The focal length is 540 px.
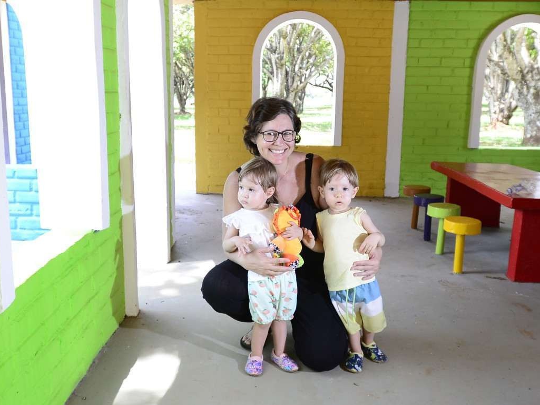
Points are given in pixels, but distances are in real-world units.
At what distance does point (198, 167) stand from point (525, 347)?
5.86 m

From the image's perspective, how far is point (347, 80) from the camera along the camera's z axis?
7.90 metres

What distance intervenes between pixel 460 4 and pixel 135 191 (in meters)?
5.57

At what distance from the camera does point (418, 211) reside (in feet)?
20.6

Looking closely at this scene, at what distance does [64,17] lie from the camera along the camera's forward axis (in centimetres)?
270

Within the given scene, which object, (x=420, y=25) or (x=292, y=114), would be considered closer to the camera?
(x=292, y=114)

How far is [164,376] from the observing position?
2.87m

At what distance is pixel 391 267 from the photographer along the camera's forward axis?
15.8ft

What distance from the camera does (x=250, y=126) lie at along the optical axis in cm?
295

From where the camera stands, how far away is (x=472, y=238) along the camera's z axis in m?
5.85

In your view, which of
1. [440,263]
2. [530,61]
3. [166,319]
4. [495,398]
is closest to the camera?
[495,398]

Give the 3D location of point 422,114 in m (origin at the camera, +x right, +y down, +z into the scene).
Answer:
(2.26, -1.31, 8.01)

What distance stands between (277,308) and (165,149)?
2394mm

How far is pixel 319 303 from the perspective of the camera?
2.95 m

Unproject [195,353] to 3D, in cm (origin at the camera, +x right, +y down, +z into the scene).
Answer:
(-43, 87, 314)

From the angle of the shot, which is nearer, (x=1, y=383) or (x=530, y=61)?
(x=1, y=383)

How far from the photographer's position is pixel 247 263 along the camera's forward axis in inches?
108

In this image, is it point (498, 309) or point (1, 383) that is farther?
point (498, 309)

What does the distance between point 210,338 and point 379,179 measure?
5402 millimetres

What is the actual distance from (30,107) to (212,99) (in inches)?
212

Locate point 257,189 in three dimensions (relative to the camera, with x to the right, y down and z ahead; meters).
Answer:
(-0.06, -0.07, 2.69)

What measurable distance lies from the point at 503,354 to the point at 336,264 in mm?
1209

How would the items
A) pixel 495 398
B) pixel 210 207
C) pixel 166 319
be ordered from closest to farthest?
pixel 495 398 < pixel 166 319 < pixel 210 207
